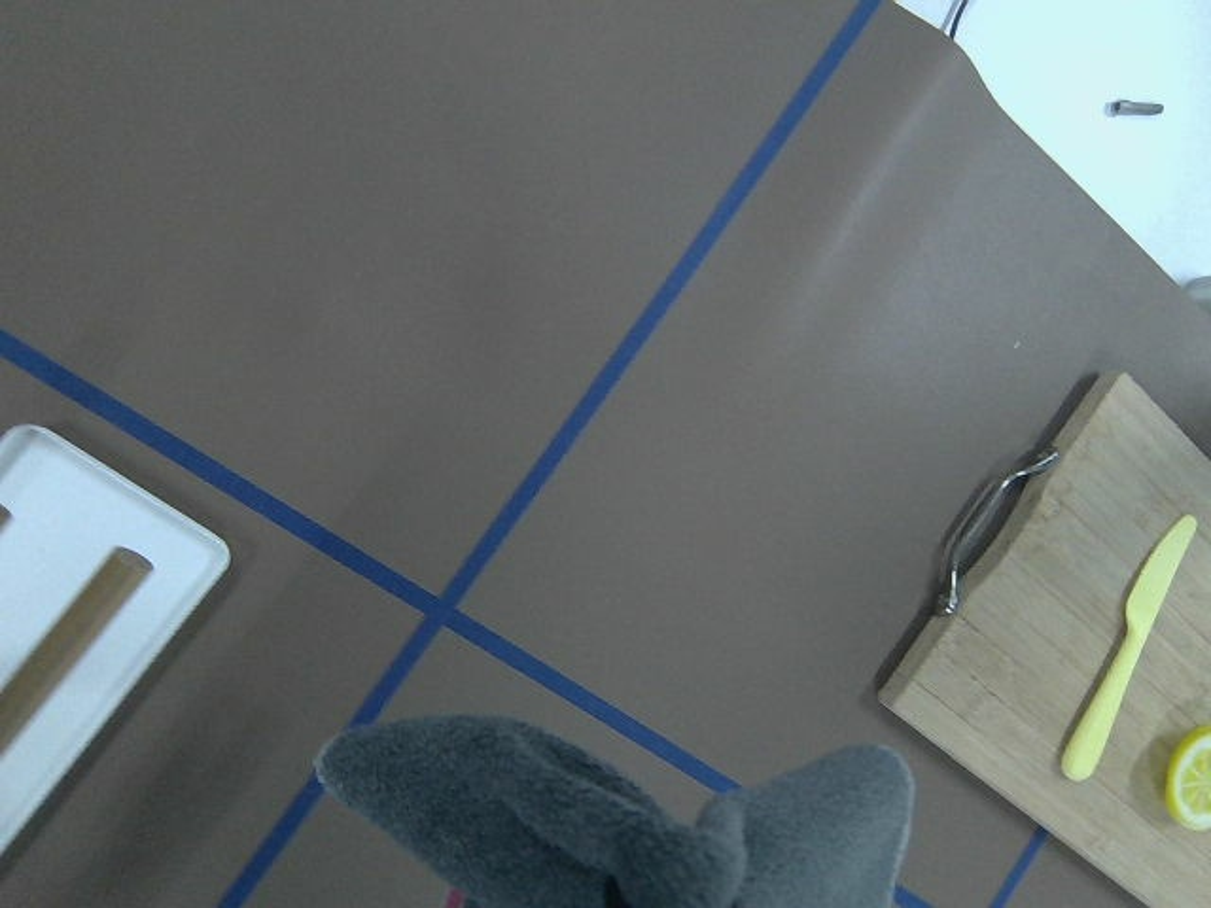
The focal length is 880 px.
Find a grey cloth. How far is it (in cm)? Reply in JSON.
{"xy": [519, 818], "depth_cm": 12.5}
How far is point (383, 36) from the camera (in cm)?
40.2
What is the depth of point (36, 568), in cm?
38.3
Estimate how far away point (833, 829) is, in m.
0.133
